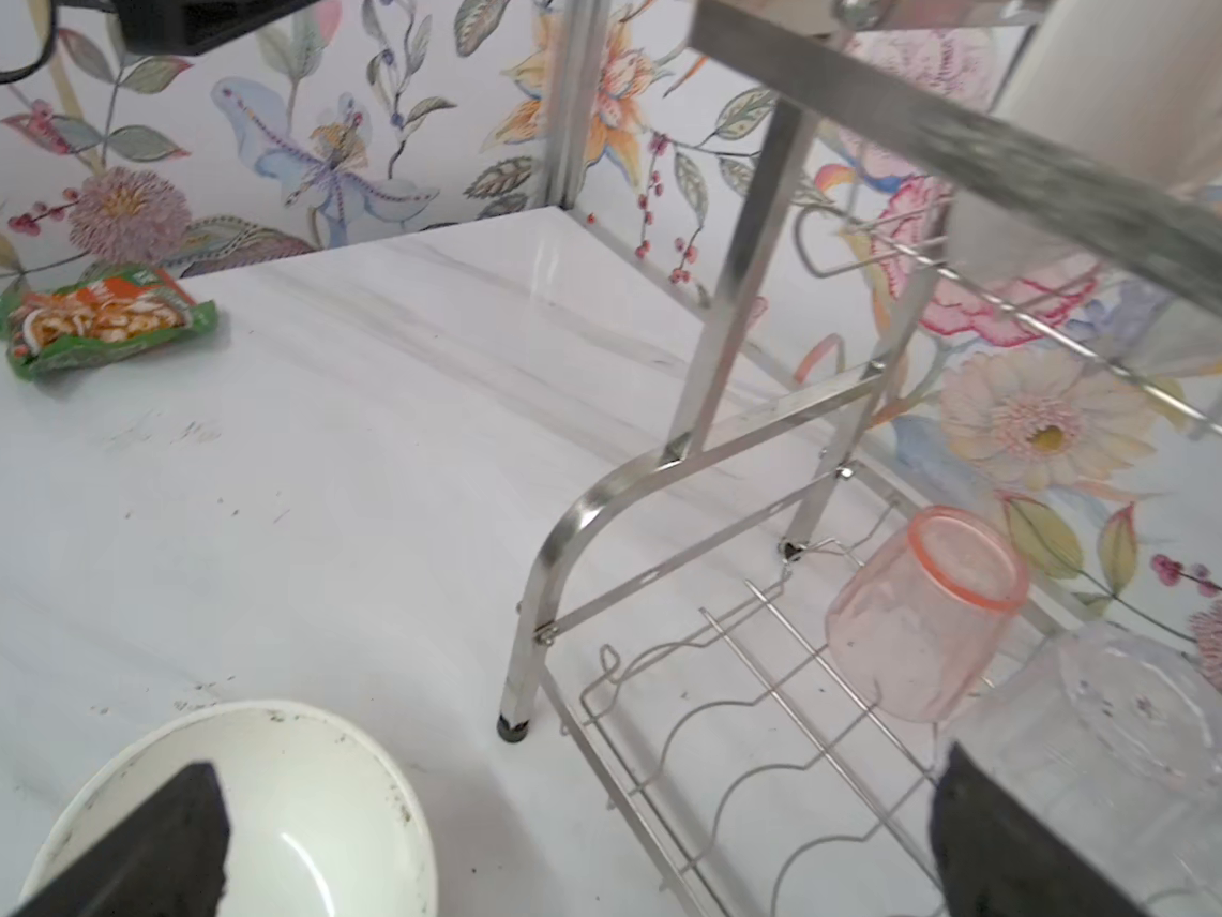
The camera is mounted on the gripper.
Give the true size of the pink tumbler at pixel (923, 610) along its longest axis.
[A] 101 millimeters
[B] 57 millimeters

A

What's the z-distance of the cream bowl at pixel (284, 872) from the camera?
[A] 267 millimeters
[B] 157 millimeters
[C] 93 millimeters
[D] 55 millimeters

A

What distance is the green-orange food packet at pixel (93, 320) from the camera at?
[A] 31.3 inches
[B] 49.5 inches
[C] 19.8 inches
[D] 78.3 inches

C

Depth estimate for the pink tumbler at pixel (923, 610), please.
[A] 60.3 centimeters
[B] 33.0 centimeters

B

